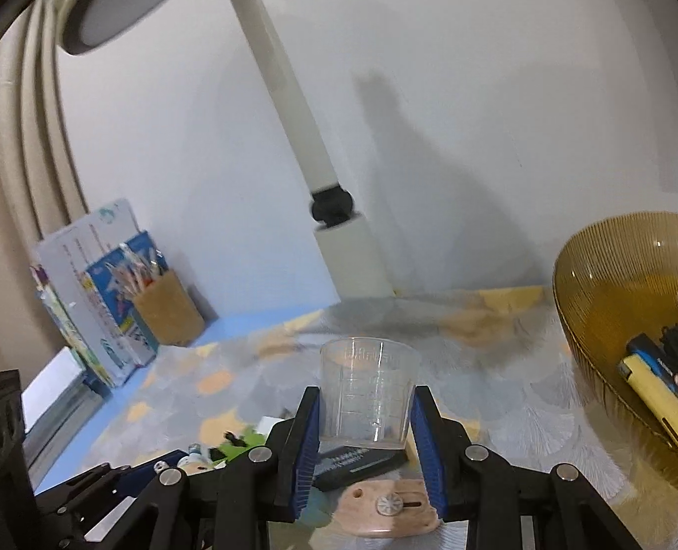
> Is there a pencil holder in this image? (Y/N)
Y
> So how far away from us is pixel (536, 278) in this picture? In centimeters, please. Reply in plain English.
The camera is 26.0 centimeters from pixel (536, 278).
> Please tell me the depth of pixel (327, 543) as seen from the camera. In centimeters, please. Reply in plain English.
Depth: 11.4 centimeters.
